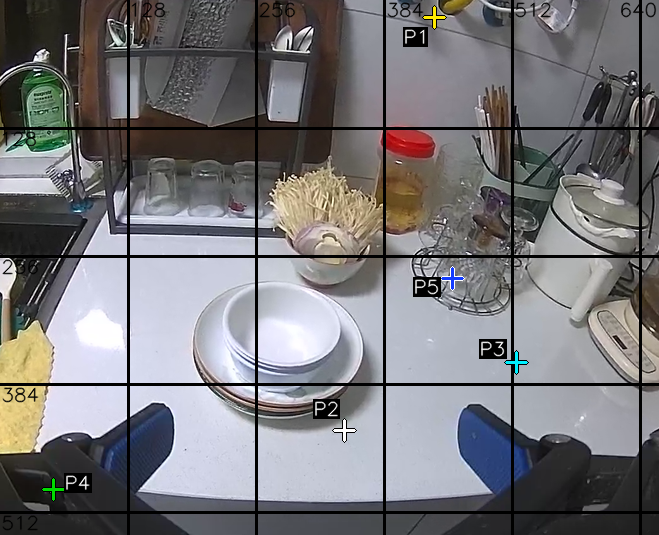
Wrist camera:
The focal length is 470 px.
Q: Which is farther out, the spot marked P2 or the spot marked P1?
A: the spot marked P1
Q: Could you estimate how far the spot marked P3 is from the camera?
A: 24.1 in
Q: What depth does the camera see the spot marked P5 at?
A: 26.5 in
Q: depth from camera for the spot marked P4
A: 3.0 in
